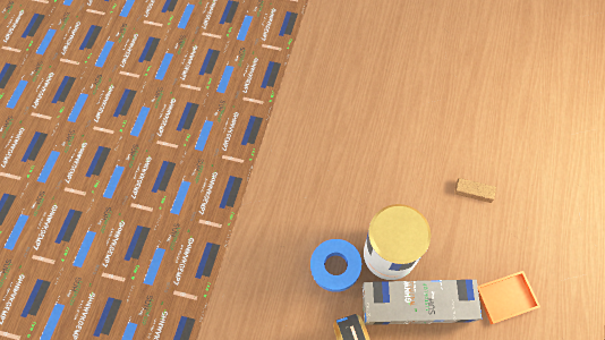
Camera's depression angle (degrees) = 66°
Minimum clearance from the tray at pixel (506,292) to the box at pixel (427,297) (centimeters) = 0.8 cm
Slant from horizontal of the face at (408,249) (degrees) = 0°
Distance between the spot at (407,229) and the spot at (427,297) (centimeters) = 10.5 cm
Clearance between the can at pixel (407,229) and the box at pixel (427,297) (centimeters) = 0.8 cm
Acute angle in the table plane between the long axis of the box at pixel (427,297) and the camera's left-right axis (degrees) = 0°
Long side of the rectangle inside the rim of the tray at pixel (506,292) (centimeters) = 6.3 cm
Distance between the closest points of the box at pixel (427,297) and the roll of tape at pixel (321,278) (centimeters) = 1.1 cm
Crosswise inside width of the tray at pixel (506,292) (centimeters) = 4.6 cm
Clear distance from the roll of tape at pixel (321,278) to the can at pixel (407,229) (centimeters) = 0.6 cm
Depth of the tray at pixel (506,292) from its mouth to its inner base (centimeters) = 0.8 cm
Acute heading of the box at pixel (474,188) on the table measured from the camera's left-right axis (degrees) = 17°
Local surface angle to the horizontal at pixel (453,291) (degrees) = 0°
